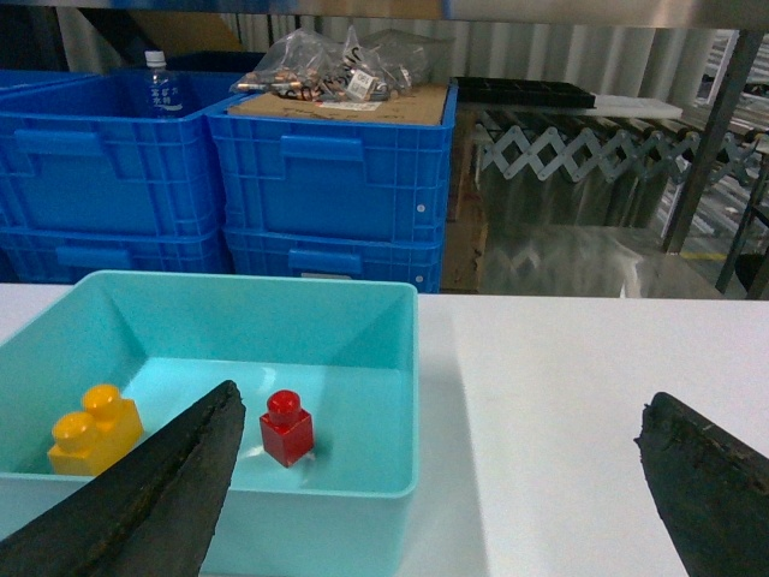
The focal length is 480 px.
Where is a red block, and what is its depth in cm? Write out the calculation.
Position in the image: (286, 428)
Edges: (280, 391), (292, 462)
Apparent size = sqrt((292 - 280)**2 + (462 - 391)**2) = 72 px
Real size ~ 6.0 cm
Depth = focal length * real size / apparent size = 480 * 6.0 / 72 = 40.0 cm
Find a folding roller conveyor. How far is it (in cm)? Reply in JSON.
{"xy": [565, 149], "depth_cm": 147.7}
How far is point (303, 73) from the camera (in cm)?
77.9
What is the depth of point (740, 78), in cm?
113.8
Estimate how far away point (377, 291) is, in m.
0.462
